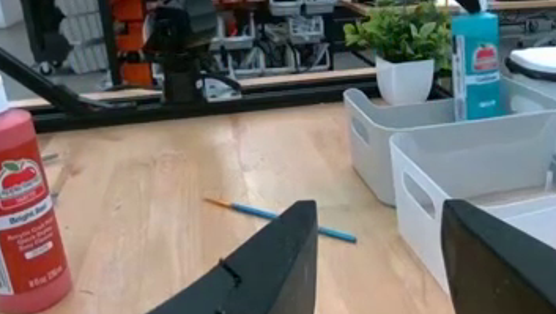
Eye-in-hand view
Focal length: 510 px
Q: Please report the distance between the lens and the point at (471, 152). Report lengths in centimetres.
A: 44.1 cm from the camera.
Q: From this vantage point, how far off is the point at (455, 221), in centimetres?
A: The camera is 9.3 cm from the point at (455, 221).
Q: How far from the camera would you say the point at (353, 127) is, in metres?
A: Roughly 0.517 m from the viewpoint.
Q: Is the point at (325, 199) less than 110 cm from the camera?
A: Yep.
